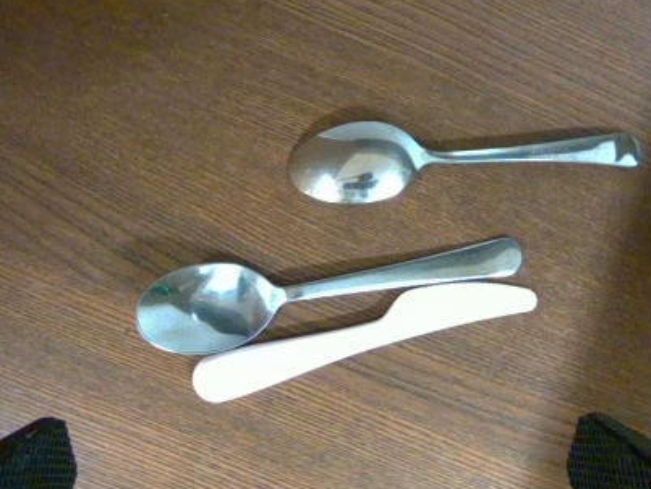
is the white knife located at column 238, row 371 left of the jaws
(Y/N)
Y

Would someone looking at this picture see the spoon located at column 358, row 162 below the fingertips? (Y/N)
N

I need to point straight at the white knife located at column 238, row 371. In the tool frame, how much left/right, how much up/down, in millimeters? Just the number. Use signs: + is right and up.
(-41, -87)

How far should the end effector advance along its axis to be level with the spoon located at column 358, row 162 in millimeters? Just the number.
189

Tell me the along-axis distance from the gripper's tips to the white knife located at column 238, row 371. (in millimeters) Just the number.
131

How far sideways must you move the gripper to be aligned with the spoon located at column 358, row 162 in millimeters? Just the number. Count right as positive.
16

